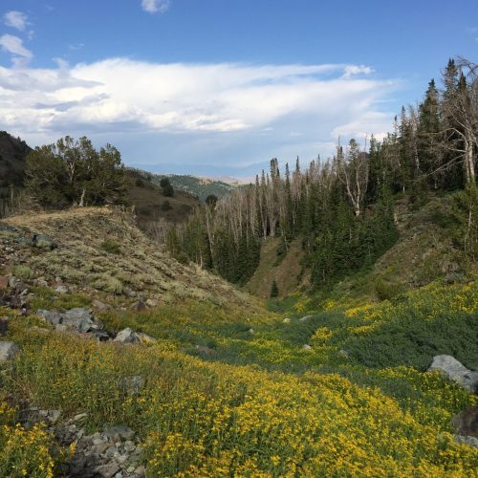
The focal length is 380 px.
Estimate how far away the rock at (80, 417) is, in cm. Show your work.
Edge pixels: (72, 419), (87, 416)
True size ≈ 24.0 cm
Apparent size = √((87 − 72)² + (419 − 416)²) = 15 px
Depth = focal length × true size / apparent size = 380 × 24.0 / 15 = 608.0 cm
